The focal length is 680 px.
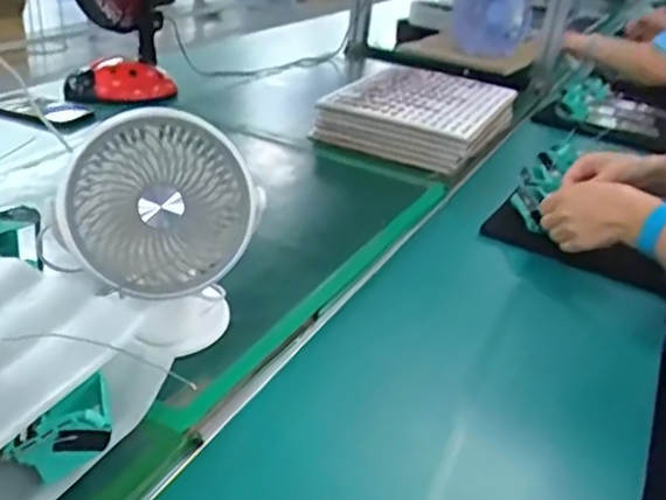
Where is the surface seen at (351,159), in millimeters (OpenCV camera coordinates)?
(27, -135, 1019)

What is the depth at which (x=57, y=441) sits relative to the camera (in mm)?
416

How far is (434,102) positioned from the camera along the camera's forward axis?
1.097 metres

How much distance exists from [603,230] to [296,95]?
2.629ft

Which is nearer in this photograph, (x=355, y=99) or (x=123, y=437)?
(x=123, y=437)

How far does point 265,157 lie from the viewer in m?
1.016

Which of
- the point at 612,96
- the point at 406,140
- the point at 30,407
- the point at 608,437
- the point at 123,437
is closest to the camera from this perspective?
the point at 30,407

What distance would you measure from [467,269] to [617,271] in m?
0.177

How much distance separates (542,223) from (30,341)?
0.617 metres

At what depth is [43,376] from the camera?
1.346ft

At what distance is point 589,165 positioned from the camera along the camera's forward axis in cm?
82.5

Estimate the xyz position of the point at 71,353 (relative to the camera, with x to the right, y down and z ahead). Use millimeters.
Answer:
(-163, 64, 425)

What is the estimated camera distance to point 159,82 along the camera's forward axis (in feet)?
4.024

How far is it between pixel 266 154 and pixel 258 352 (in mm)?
477

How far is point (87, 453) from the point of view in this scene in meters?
0.426

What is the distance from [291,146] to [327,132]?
0.197 feet

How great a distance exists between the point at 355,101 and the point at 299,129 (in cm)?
43.2

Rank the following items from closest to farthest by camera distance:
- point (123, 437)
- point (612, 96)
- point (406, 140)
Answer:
1. point (123, 437)
2. point (406, 140)
3. point (612, 96)

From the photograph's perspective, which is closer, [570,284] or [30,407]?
[30,407]

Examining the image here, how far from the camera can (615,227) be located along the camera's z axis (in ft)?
2.547

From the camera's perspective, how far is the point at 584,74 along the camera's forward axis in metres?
1.432

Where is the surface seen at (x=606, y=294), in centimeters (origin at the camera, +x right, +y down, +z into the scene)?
(32.6, 5.4, 81.3)

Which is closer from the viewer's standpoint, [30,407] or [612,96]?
[30,407]
